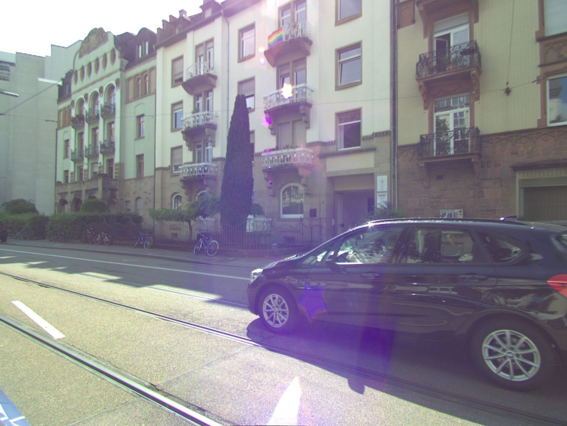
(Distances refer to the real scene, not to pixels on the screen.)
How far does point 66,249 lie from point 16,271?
10314 millimetres

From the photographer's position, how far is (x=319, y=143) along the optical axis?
19.7m

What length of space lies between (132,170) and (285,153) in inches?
705

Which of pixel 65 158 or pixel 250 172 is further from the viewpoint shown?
pixel 65 158

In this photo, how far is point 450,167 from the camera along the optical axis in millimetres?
16209

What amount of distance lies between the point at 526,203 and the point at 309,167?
9988 millimetres

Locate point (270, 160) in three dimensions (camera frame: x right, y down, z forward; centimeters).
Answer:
(-79, -294, 2034)

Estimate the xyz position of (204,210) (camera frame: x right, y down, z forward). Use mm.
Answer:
(-3989, -136, 17724)

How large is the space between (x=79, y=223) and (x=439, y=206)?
22.7m

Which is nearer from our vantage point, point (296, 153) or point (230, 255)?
point (230, 255)

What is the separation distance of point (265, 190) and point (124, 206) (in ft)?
54.5

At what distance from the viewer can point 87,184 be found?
31851mm

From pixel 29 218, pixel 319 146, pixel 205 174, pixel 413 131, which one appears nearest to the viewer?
pixel 413 131

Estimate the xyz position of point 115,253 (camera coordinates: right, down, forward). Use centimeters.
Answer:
(-846, 195, 1742)

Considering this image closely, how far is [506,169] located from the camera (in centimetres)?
1495

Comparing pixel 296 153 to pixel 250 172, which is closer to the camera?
pixel 250 172

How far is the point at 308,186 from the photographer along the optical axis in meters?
19.9

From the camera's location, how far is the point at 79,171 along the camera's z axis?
122 ft

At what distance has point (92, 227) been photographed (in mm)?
24599

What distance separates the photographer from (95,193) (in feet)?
101

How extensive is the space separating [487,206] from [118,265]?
1505 centimetres

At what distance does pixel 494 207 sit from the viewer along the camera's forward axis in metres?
15.2

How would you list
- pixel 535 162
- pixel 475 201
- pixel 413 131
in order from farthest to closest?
pixel 413 131 → pixel 475 201 → pixel 535 162
